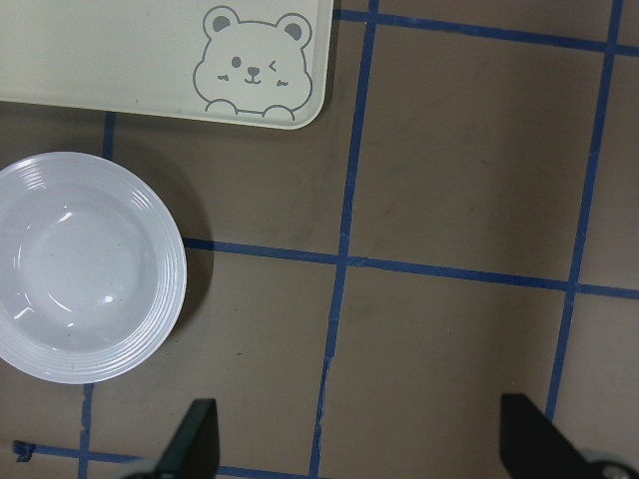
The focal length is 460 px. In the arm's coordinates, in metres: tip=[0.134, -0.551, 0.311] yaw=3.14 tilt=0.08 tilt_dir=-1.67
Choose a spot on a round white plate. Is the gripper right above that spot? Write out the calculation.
Round white plate: at (94, 261)
Where the gripper would land: (332, 286)
Gap right in the image ≈ -0.238 m
Gap up in the image ≈ 0.032 m
Image right, in the arm's axes = (cos(yaw), sin(yaw)) = (cos(3.14), sin(3.14)) = (-1.000, 0.002)
Image up, in the arm's axes = (-sin(yaw), cos(yaw)) = (-0.002, -1.000)
Move = gap right * image right + gap up * image up = -0.238 * (-1.000, 0.002) + 0.032 * (-0.002, -1.000) = (0.238, -0.032) m
Goal = tip + move = (0.134, -0.551) + (0.238, -0.032) = (0.372, -0.583) m
Length of the move = sqrt(0.238^2 + (-0.032)^2) = 0.240 m
Lined up (within 0.02 m)? 0.240 >= 0.02, so no
